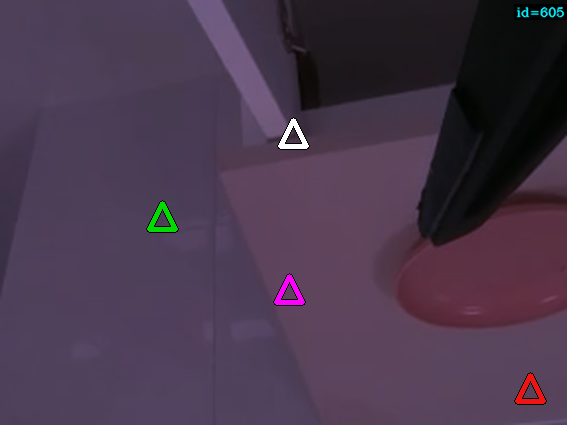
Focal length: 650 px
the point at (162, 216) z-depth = 122cm.
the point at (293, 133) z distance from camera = 43cm.
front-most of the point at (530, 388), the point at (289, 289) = The point at (289, 289).
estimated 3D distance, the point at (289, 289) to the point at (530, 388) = 33cm.
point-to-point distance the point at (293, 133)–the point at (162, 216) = 83cm.
